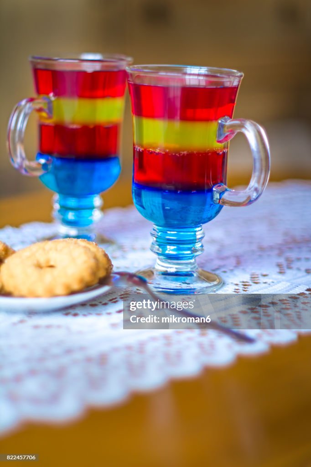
size check: the clear glass rim at (186, 71) or the glass mug at (186, 163), which wins?
glass mug
I'd like the distance from the camera to the red jelly layer at (182, 101). Give it in millimeters. Digits only.
587
I'm about to grab the glass mug at (186, 163). How wide is it, in millimeters? Digits only.
89
The red jelly layer at (182, 101) length, in millimeters? Digits only.
67
Compute the real length of the yellow jelly layer at (175, 134). Give it in millimeters. Digits only.
59
